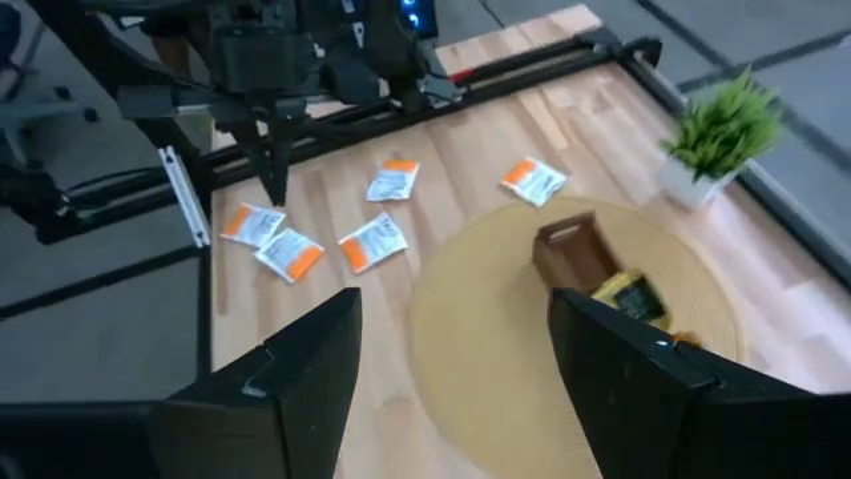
* **the white-and-orange sachets grip opening:** 0.084 m
* **line length the white-and-orange sachets located at [375, 242] to the plant located at [721, 127]:** 0.431 m
